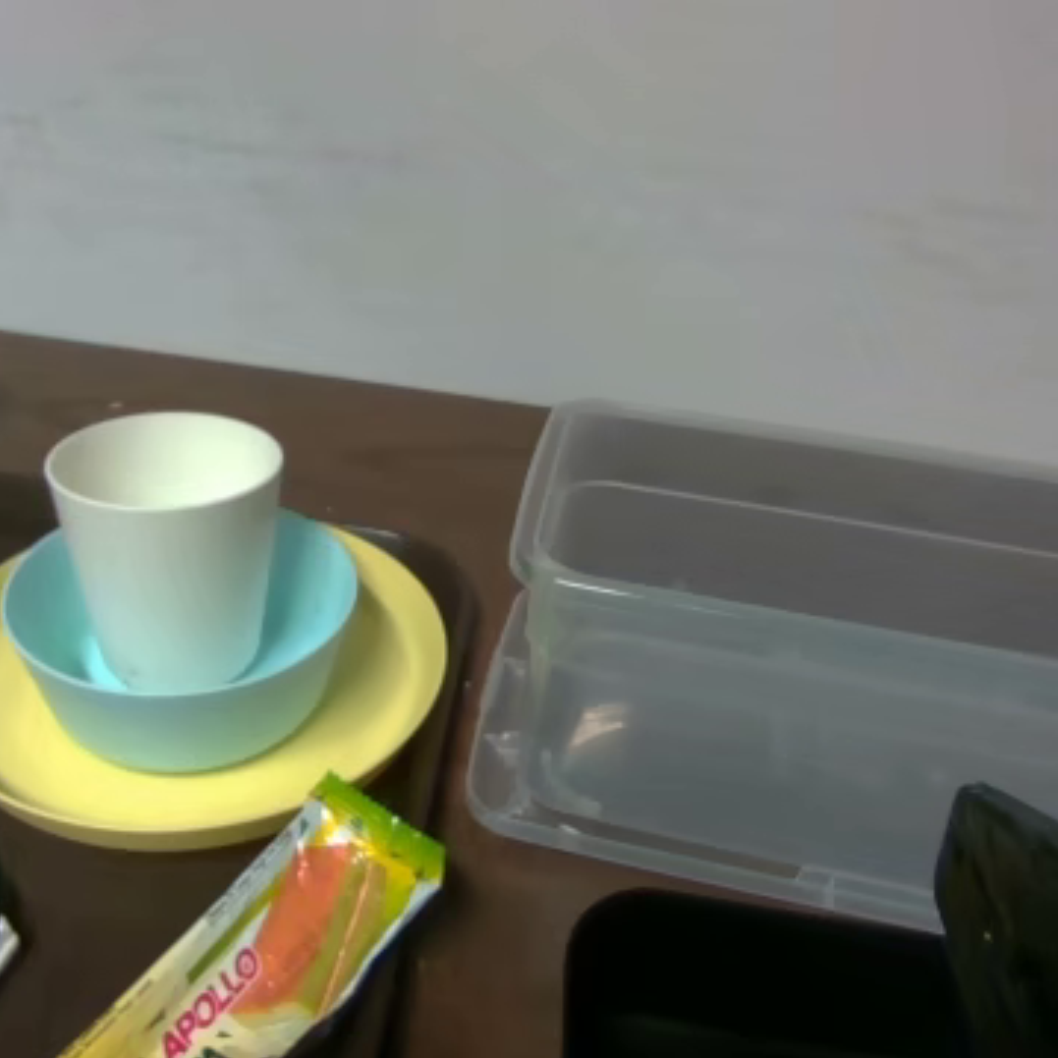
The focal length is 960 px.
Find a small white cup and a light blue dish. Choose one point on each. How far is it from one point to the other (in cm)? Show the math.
Small white cup: pixel (166, 475), depth: about 34.5 cm
Light blue dish: pixel (151, 732), depth: about 29.7 cm
Difference in the image plane: about 8.3 cm
Depth difference = 34.5 - 29.7 = 4.8 cm
Distance = sqrt(difference in the image plane^2 + depth difference^2) = sqrt(8.3^2 + 4.8^2) = 9.6 cm
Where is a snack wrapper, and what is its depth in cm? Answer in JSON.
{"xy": [257, 974], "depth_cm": 24.5}
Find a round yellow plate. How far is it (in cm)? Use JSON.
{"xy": [107, 806], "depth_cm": 30.2}
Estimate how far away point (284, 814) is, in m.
0.290
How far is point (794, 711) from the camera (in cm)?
26.8
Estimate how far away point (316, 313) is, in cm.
60.4
